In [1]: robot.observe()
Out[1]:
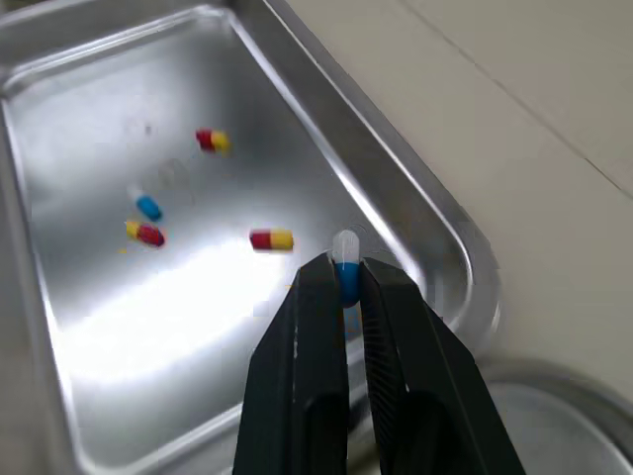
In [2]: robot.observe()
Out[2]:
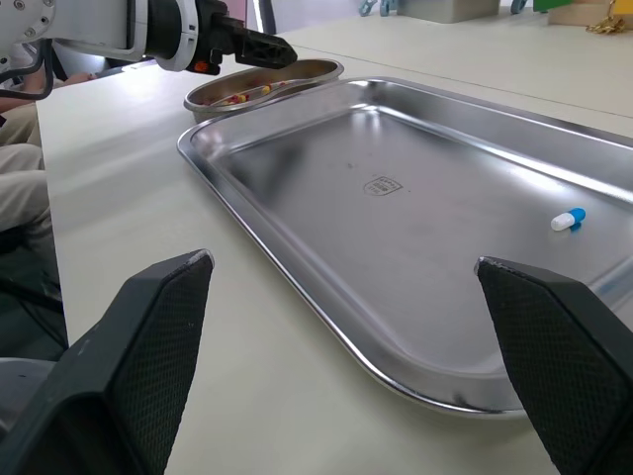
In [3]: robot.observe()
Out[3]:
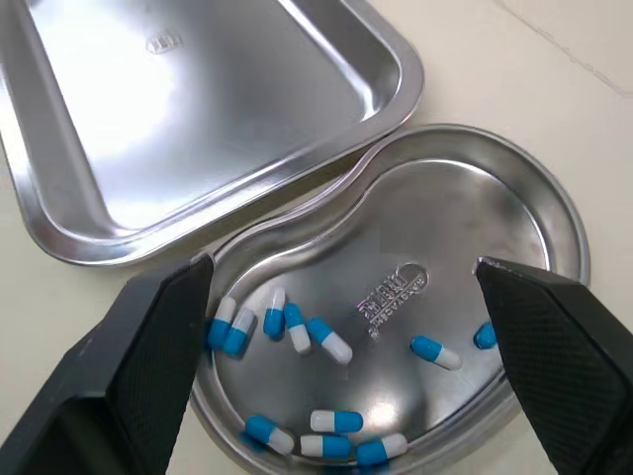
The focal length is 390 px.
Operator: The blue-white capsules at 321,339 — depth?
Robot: approx. 6.4 inches
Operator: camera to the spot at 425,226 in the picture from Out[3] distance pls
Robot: approx. 7.3 inches
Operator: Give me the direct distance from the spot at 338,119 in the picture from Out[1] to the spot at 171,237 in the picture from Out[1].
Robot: approx. 4.4 inches
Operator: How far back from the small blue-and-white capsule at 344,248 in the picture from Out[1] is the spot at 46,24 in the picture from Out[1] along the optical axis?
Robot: approx. 5.7 inches
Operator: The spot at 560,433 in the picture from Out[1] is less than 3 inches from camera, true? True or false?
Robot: false
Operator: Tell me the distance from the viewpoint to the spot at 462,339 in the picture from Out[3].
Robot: approx. 6.4 inches
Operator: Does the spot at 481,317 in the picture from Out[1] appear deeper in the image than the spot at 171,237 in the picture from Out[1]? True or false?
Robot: false
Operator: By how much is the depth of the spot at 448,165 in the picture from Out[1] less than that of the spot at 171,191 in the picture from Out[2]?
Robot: 3.0 inches
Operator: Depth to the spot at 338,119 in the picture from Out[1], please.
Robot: approx. 8.6 inches
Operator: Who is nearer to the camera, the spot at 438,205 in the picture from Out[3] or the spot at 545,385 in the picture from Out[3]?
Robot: the spot at 545,385 in the picture from Out[3]
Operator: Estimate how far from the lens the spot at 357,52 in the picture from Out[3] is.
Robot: approx. 9.0 inches
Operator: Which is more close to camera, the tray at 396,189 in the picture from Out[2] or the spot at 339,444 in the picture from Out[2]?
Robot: the spot at 339,444 in the picture from Out[2]
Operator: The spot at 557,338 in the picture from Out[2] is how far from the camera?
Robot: approx. 2.7 inches
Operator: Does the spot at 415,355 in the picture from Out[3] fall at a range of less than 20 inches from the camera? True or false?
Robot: true
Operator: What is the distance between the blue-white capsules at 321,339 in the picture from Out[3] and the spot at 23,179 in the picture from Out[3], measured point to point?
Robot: approx. 6.2 inches
